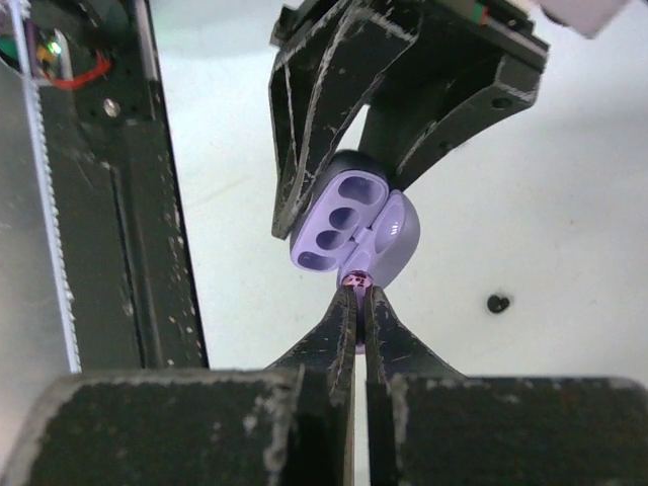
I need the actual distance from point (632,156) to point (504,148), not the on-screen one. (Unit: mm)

180

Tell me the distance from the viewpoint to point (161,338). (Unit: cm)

47.6

